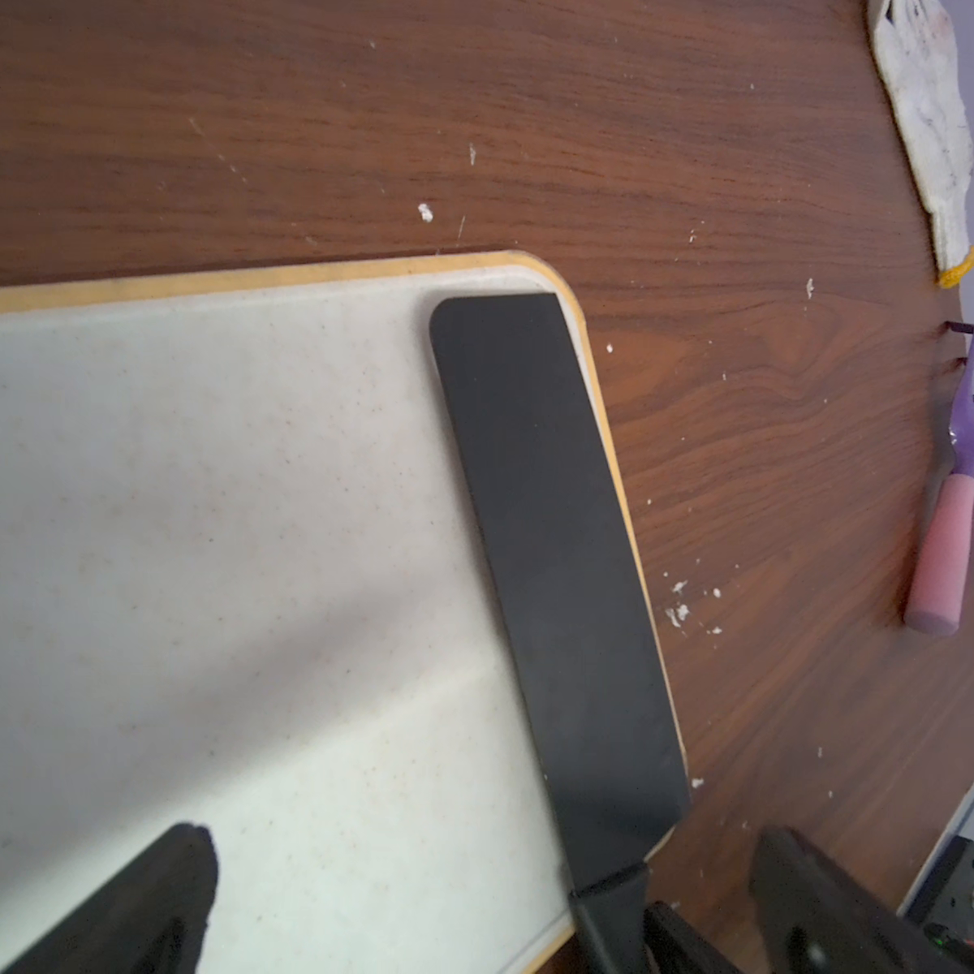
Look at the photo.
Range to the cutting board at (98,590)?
11.3 centimeters
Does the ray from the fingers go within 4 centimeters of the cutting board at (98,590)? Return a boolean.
false
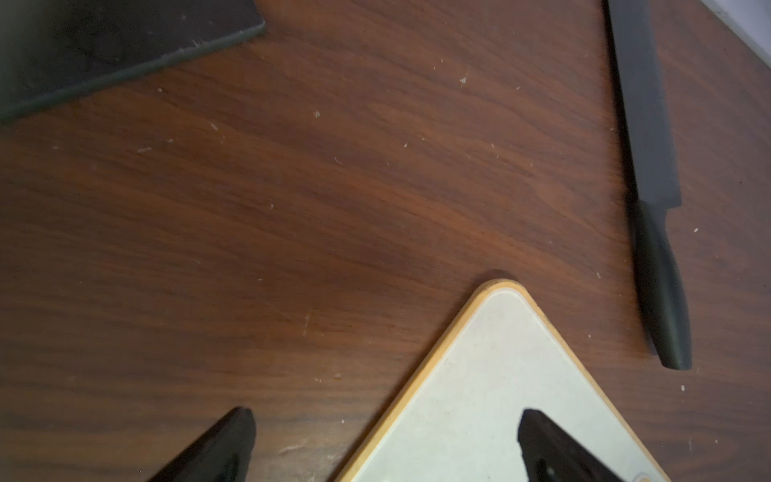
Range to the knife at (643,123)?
21.7 centimeters
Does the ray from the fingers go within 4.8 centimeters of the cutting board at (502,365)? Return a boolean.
false
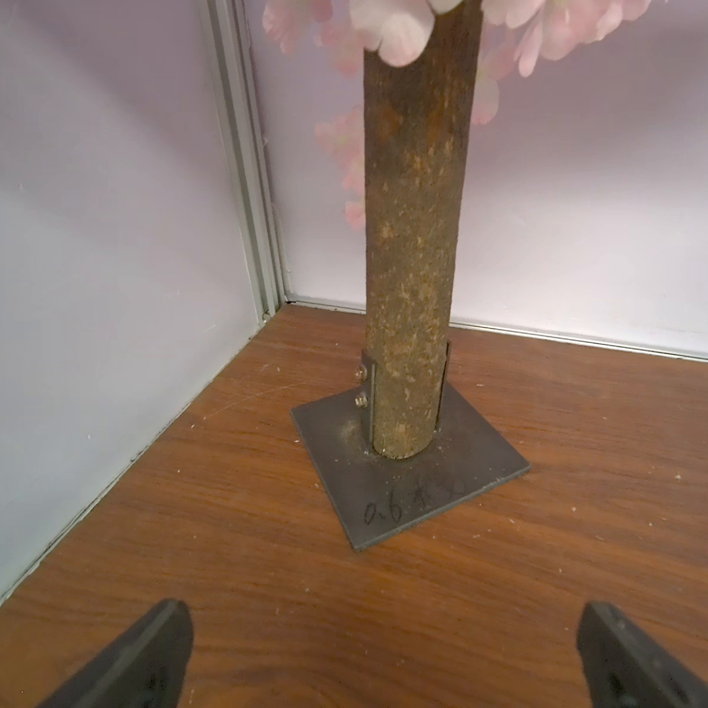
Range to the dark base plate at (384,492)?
26.7 centimeters
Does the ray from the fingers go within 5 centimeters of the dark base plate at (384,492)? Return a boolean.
false
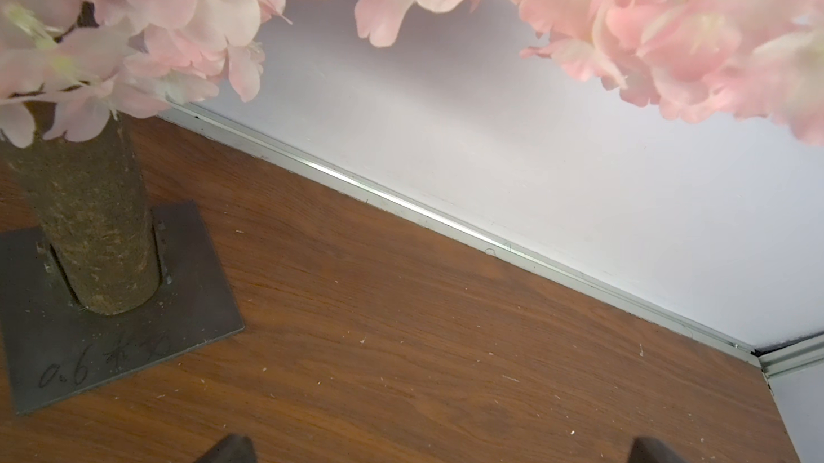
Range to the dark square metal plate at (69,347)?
27.7 centimeters
